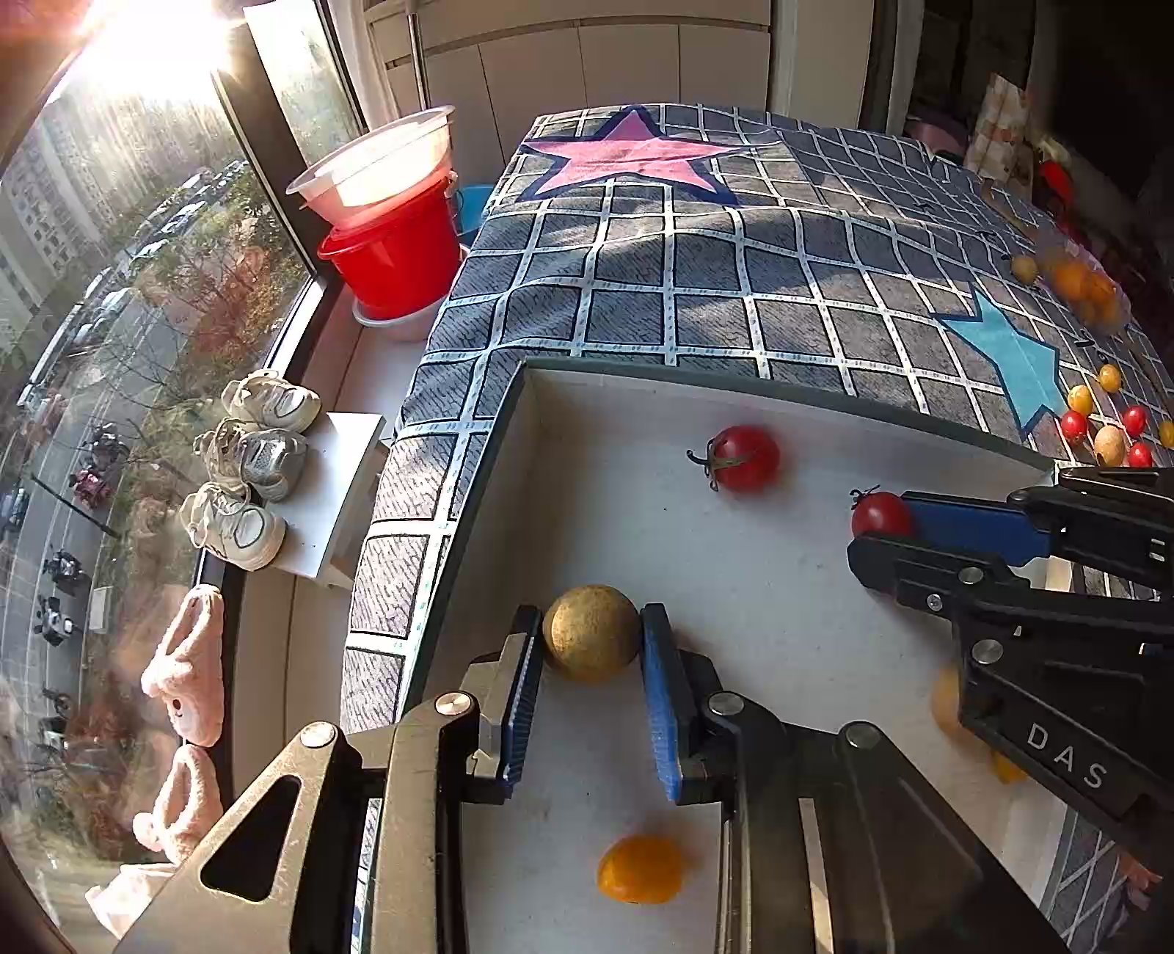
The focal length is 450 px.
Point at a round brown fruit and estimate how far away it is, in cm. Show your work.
Pixel: (593, 624)
Endpoints: (575, 587), (611, 676)
Size in the image = √((611 - 575)² + (676 - 587)²) = 96 px
Real size ≈ 2.4 cm
Depth = focal length × real size / size in the image = 450 × 2.4 / 96 = 11.2 cm
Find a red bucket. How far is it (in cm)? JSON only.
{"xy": [401, 260], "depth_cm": 81.5}
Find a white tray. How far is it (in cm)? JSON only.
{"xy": [585, 488], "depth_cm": 15.2}
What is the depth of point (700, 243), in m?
0.206
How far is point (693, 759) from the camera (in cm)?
7.0
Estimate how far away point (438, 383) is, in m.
0.182
